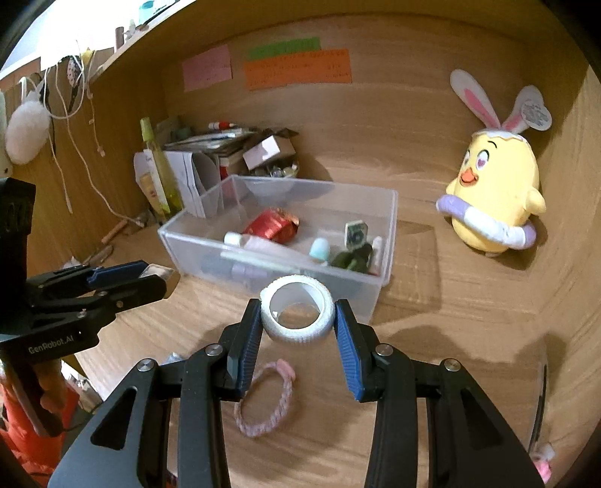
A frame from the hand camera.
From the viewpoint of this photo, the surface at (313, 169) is 442 millimetres away.
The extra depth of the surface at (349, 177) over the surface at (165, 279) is 272 millimetres.
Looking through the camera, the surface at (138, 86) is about 362 millimetres away.
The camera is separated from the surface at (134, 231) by 418 millimetres.
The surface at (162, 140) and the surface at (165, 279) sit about 418 millimetres from each other.
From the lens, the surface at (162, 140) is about 408 millimetres away.
